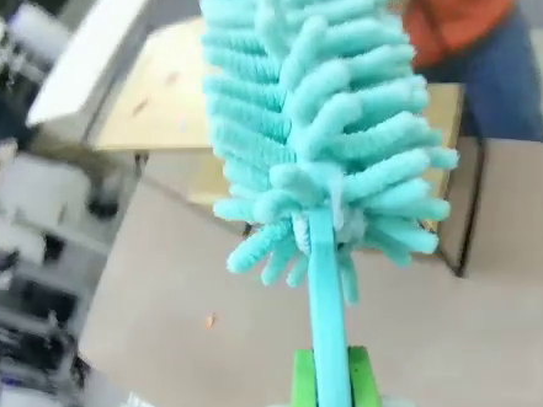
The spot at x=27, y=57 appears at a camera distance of 375 cm.
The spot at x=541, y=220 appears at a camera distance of 52 cm.
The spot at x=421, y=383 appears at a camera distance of 53 cm.
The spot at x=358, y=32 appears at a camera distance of 14 cm.
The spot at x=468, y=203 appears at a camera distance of 59 cm.
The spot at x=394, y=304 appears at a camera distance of 59 cm.
